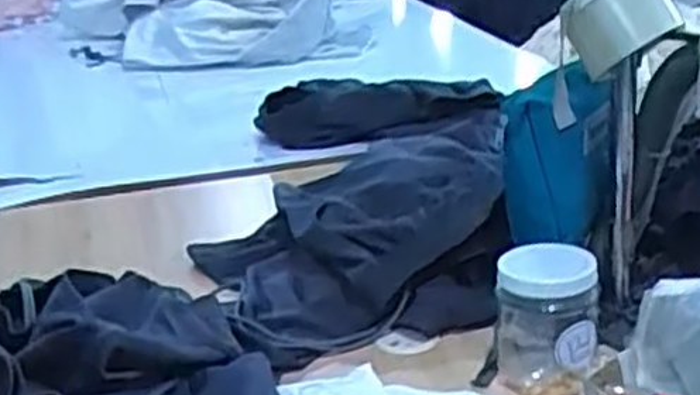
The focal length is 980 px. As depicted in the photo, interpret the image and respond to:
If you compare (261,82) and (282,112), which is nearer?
(282,112)

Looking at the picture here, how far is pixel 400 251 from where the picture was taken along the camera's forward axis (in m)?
1.025

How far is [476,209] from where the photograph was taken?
3.345ft

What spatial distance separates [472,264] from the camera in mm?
1019

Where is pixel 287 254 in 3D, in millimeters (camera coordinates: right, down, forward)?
(-70, 65, 1123)

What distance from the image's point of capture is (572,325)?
34.05 inches

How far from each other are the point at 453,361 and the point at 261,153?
77.2cm

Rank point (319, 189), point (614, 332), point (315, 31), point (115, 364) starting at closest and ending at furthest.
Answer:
point (115, 364)
point (614, 332)
point (319, 189)
point (315, 31)

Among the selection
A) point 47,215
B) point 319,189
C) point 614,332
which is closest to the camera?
point 614,332

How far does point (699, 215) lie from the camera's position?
3.401 feet

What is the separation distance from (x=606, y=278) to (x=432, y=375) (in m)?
0.212

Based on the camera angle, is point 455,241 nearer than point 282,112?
Yes

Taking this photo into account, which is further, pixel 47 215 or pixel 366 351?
pixel 47 215

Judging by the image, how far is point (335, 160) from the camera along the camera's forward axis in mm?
1669

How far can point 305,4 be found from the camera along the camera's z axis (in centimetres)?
209.3

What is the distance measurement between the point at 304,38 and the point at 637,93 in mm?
1297

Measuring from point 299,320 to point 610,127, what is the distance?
37.3 cm

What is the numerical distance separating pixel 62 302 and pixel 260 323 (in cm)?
22.2

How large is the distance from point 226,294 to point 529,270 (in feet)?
1.295

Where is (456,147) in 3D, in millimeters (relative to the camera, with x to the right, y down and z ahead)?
(122, -57, 1118)

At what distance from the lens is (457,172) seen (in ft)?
3.513

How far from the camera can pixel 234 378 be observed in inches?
32.79

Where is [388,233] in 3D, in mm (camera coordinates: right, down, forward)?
(41, 38, 1033)
